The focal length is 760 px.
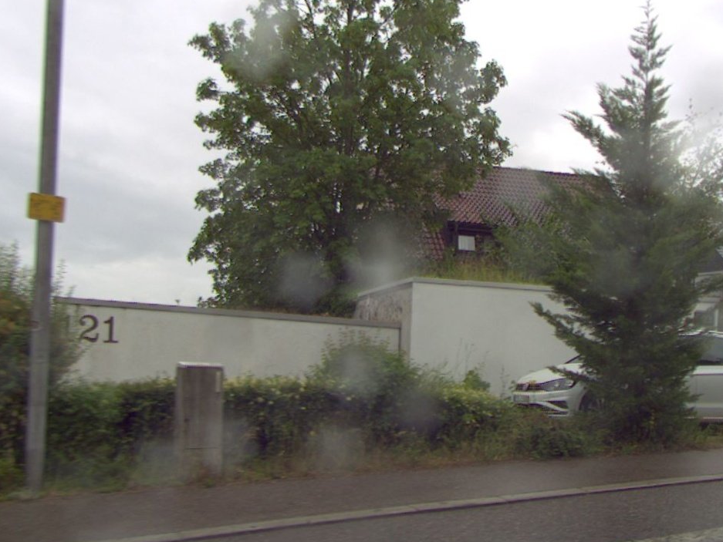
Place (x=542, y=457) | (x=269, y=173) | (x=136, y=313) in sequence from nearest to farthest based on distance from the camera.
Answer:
(x=542, y=457)
(x=136, y=313)
(x=269, y=173)

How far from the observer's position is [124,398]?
7113mm

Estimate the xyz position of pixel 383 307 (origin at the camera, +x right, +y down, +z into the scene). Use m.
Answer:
(0.40, 0.66, 14.37)

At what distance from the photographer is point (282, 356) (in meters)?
12.8

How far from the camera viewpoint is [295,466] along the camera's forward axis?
7308 millimetres

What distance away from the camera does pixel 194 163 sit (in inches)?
832

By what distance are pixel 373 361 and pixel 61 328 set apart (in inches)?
125

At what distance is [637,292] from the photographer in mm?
9861

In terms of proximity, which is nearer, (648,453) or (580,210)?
(648,453)

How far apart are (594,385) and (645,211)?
235 centimetres

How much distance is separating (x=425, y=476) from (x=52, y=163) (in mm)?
4818

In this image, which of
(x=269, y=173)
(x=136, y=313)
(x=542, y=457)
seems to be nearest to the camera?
(x=542, y=457)

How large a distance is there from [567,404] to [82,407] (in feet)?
20.8

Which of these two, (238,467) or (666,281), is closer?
(238,467)

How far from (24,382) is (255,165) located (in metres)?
11.7

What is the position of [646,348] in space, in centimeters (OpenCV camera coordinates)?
(354, 93, 945)

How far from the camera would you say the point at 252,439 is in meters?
7.73

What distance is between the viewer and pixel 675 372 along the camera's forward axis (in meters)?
9.96

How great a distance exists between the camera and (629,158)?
9857 mm

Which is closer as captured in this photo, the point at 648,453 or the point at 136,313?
the point at 648,453

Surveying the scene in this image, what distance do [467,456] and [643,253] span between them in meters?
3.36

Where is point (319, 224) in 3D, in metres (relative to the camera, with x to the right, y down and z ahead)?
(-1.14, -1.17, 20.62)

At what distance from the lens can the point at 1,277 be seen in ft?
22.1
